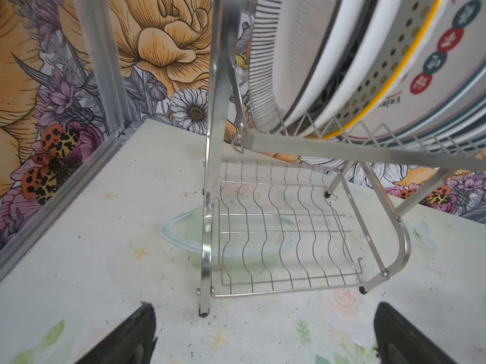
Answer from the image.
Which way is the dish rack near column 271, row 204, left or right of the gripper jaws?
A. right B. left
A
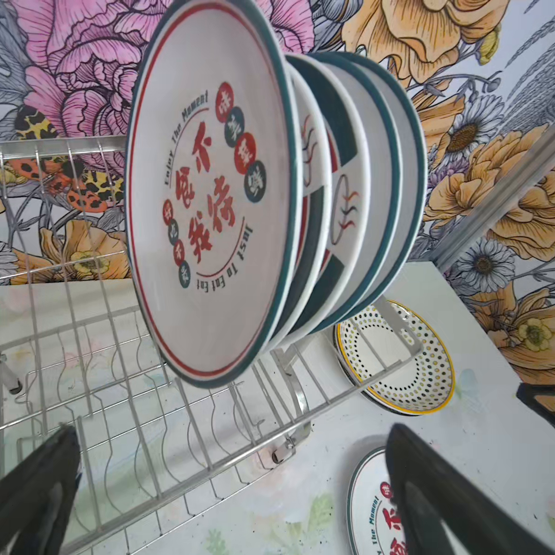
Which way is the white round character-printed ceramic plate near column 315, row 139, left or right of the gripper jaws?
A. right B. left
A
